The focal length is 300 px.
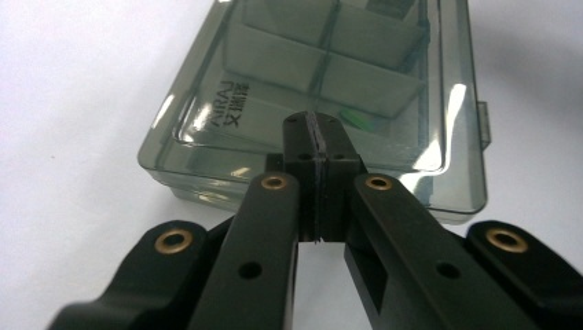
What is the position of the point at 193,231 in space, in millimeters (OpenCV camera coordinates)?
(-21, 14, 64)

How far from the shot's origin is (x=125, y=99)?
18.5cm

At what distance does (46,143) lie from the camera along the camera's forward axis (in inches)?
6.48

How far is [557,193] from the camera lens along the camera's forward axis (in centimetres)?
21.6

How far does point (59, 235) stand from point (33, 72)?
108 millimetres

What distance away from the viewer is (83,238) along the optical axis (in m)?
0.15

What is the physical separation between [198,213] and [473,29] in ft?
0.99

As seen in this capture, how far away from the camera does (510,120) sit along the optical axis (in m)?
0.24

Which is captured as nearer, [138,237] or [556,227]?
[138,237]

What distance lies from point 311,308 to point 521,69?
28.5 centimetres

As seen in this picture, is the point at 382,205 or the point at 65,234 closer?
the point at 382,205

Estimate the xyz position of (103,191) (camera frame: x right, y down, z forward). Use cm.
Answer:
(-10.0, 1.5, 15.9)

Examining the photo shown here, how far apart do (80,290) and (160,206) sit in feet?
0.17

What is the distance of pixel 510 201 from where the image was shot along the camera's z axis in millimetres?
205

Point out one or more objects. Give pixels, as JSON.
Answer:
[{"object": "lid", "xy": [323, 76]}]

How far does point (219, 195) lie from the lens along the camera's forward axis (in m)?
0.16

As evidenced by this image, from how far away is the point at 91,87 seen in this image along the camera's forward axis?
0.18 meters

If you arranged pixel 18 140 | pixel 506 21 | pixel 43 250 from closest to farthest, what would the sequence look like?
pixel 43 250 < pixel 18 140 < pixel 506 21
